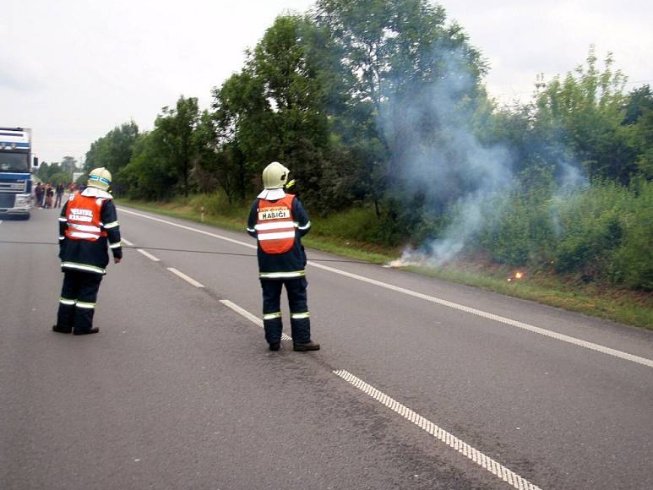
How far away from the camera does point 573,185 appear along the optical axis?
582 inches

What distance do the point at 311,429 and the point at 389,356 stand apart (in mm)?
2154

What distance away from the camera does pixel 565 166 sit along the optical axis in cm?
1597

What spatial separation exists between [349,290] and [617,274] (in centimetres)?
476

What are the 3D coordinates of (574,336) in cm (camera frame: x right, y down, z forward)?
(300, 111, 781)

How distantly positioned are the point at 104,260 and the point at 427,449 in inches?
183

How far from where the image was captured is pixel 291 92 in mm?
28142

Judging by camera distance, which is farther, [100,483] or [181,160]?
[181,160]

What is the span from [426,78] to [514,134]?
2.78 m

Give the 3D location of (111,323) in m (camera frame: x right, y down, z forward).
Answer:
(-2.64, 0.97, 7.93)

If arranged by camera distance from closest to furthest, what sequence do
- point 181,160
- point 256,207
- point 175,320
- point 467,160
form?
point 256,207 < point 175,320 < point 467,160 < point 181,160

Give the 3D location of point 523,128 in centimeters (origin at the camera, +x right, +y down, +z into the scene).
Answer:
(503, -297, 1644)

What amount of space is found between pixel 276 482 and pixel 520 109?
14973mm

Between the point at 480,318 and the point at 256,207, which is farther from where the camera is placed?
the point at 480,318

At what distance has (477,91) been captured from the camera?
17.5 meters

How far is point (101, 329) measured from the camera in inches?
302

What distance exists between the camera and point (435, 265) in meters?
15.8

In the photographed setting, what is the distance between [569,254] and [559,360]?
655 centimetres

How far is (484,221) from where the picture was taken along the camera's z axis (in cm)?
1520

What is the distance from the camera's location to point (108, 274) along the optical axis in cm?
1197

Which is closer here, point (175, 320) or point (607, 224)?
point (175, 320)

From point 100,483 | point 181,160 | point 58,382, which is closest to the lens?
point 100,483

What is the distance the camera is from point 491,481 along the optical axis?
384 cm
